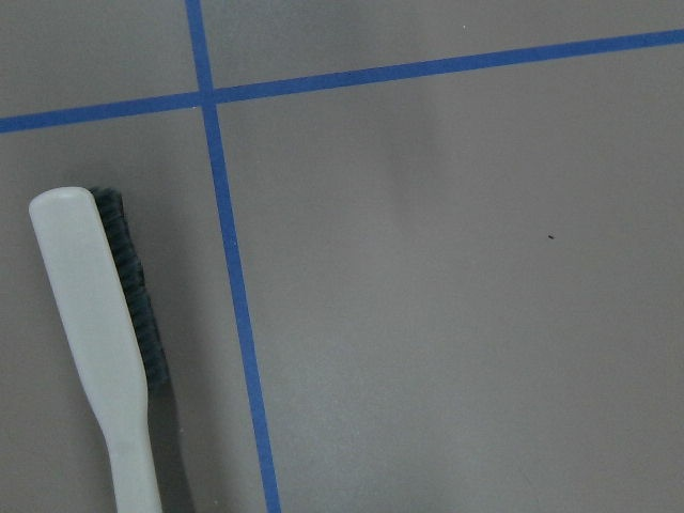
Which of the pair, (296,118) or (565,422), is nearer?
(296,118)

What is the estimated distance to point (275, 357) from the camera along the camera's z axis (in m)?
0.359

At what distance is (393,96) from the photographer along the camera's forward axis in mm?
354

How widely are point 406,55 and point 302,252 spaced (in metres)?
0.159

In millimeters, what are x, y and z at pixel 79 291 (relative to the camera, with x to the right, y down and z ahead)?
(-157, 22, 294)

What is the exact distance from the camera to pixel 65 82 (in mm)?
337

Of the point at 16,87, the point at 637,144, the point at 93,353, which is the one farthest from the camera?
the point at 637,144

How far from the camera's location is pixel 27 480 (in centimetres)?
35.2

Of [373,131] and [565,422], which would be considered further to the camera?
[565,422]

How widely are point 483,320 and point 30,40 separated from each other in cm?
37.4

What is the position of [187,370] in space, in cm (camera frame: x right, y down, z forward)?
(-11.2, 8.3, 35.5)

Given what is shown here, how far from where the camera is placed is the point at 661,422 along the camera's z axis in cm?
38.3

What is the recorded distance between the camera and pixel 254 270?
0.355 meters

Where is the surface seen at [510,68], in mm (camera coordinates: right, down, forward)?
(121, -135, 358)

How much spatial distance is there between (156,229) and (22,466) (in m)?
0.196

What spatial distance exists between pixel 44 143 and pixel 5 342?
0.465 feet

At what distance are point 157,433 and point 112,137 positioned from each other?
8.36 inches

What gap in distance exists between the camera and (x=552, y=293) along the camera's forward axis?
0.370 metres

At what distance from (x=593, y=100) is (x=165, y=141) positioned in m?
0.311

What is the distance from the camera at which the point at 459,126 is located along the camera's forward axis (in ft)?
1.175

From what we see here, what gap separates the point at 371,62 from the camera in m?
0.351

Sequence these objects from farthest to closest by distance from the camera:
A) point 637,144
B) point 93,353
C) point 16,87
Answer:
point 637,144, point 16,87, point 93,353

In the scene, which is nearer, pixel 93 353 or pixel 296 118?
pixel 93 353
